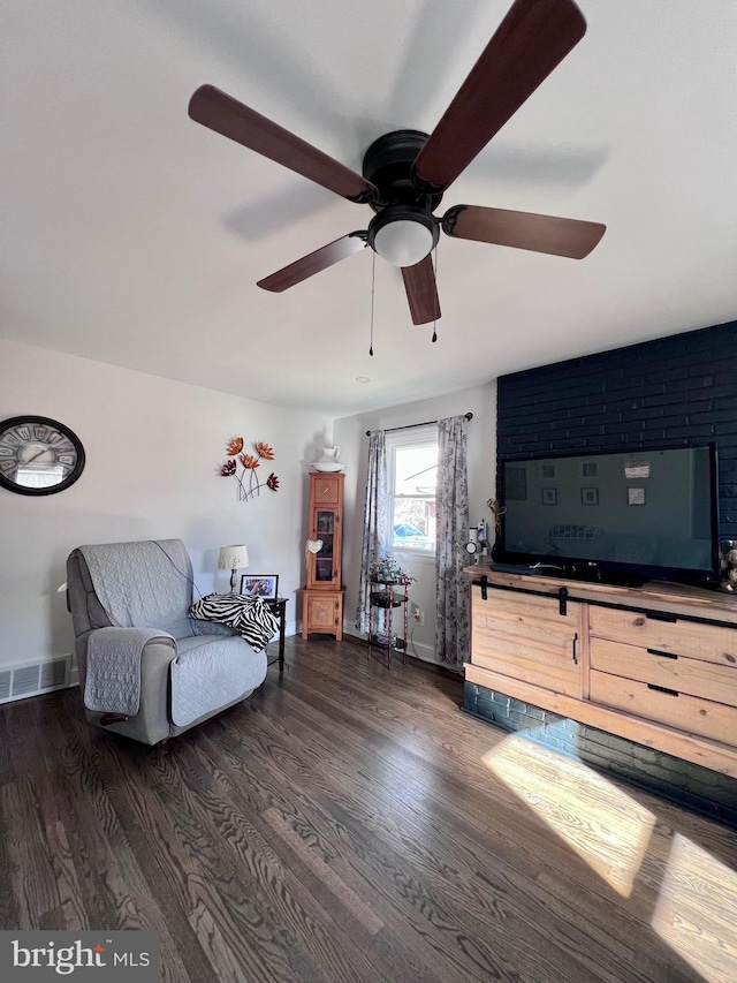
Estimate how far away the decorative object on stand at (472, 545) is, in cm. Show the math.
Edge pixels: (475, 526), (472, 562)
Real size: about 28.0 cm
Size in pixels = sqrt((475 - 472)^2 + (562 - 526)^2) = 36 px
Focal length: about 370 px
Depth = focal length * real size / size in pixels = 370 * 28.0 / 36 = 287.8 cm
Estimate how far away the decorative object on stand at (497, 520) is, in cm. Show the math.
Edge pixels: (489, 498), (499, 539)
Real size: about 33.4 cm
Size in pixels = sqrt((499 - 489)^2 + (539 - 498)^2) = 42 px
Depth = focal length * real size / size in pixels = 370 * 33.4 / 42 = 294.2 cm
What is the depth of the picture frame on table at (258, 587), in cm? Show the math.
Edge pixels: (239, 587), (278, 587)
Real size: about 35.7 cm
Size in pixels = 278 - 239 = 39 px
Depth = focal length * real size / size in pixels = 370 * 35.7 / 39 = 338.7 cm
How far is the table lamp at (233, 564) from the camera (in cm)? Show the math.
Edge pixels: (230, 545), (235, 591)
Real size: about 38.6 cm
Size in pixels = sqrt((235 - 230)^2 + (591 - 545)^2) = 46 px
Depth = focal length * real size / size in pixels = 370 * 38.6 / 46 = 310.5 cm
